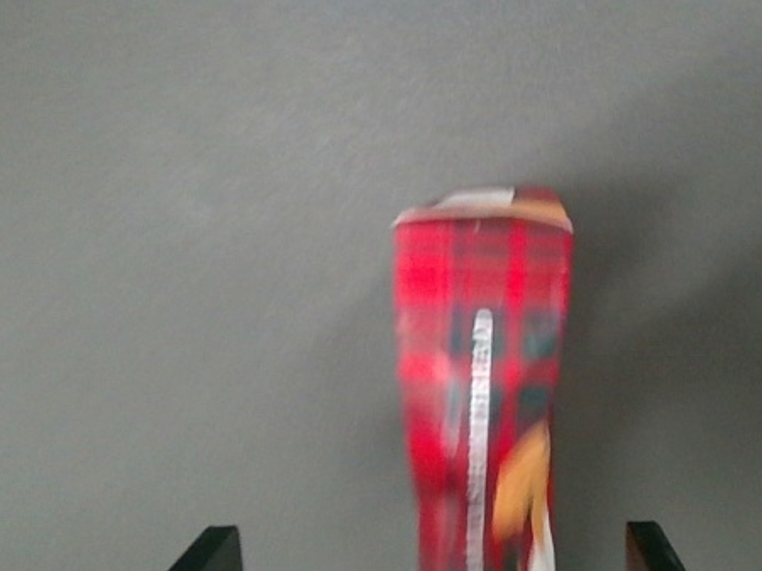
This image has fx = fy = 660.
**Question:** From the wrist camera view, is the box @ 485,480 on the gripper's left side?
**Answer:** no

